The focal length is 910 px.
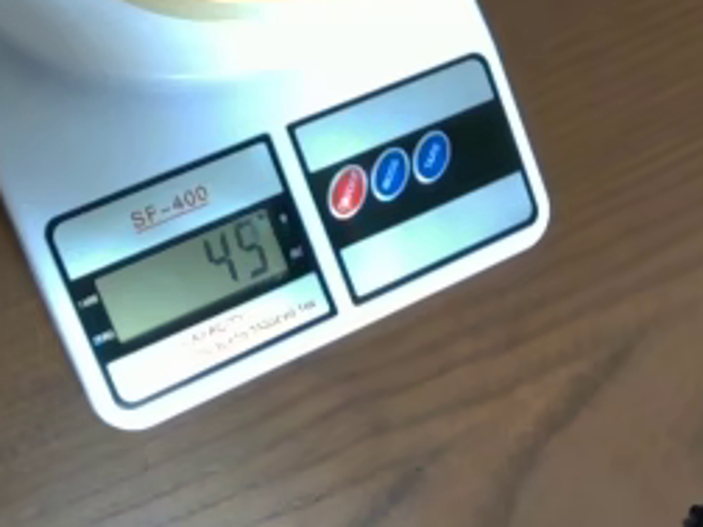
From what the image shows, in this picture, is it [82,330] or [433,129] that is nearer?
[82,330]

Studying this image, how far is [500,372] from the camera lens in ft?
0.970

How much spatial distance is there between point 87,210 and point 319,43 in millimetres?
81

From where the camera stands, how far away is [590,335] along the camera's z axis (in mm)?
308

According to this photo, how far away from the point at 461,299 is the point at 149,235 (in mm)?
105

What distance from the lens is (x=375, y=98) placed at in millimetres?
266

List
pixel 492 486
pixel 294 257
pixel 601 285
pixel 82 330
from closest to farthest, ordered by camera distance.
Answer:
pixel 82 330, pixel 294 257, pixel 492 486, pixel 601 285

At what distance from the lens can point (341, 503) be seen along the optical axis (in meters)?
0.273

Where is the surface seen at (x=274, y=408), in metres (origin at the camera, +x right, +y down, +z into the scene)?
(-0.023, 0.043, 0.269)

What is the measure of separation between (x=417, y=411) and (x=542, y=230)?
68mm

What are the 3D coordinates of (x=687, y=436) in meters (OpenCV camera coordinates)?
(0.111, 0.058, 0.317)

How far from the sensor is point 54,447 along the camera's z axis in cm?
24.6

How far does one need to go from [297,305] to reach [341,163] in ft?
0.140

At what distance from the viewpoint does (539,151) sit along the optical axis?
0.309m

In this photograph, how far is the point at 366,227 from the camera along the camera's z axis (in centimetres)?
26.6

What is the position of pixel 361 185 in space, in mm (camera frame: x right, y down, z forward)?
(2, -23, 265)

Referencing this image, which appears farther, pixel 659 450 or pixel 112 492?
pixel 659 450

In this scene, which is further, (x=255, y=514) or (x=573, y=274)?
(x=573, y=274)

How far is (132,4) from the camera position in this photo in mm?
205

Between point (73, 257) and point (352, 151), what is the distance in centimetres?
8.5

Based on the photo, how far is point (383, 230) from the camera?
268 millimetres

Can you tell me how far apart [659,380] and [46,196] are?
209 millimetres

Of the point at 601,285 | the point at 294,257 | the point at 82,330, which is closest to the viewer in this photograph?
the point at 82,330
